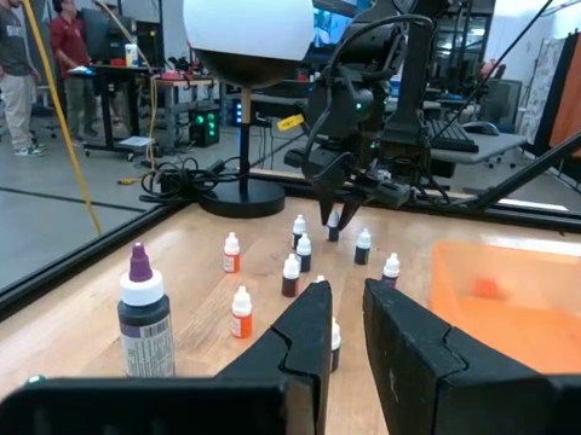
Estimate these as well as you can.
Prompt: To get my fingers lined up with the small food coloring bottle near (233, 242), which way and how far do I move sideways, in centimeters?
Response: 10.0 to the left

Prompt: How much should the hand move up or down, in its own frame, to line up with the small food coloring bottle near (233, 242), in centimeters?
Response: 12.8 down

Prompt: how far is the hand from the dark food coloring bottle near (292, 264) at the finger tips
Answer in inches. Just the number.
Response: 12.5

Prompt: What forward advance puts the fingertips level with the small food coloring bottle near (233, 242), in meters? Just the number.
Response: 0.336

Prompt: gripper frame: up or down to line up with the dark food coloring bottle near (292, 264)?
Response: down

